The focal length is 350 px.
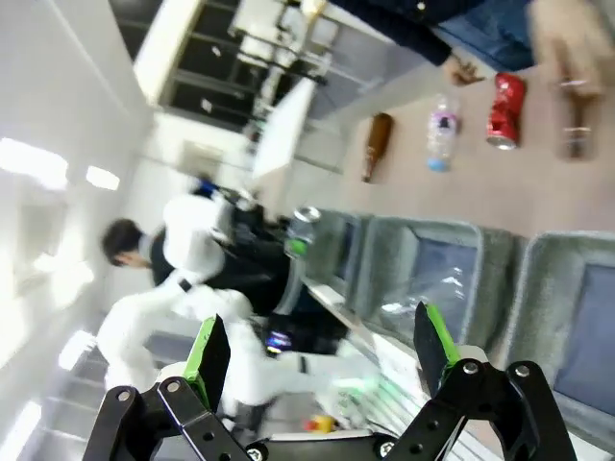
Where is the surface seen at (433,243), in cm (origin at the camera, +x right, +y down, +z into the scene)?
(24.1, 1.2, 64.3)

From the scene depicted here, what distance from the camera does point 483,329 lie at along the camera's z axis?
0.433 metres

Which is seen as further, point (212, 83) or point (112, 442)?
point (212, 83)

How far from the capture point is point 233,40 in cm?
468.9

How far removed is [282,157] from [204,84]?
4.355 meters

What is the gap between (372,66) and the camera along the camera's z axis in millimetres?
2962

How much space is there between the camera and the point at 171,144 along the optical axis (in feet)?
18.204

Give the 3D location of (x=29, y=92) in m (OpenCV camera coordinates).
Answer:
(-1.929, -1.000, 1.724)

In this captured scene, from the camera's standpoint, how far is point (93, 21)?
2.240 m

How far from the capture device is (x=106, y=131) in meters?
3.571

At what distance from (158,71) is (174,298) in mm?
4714

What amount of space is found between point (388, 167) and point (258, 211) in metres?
0.358

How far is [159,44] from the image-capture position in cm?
421.6

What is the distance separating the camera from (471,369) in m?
0.098

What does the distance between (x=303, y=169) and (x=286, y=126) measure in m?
0.877

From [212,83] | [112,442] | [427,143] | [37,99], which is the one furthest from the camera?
[212,83]

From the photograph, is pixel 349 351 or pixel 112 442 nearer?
pixel 112 442
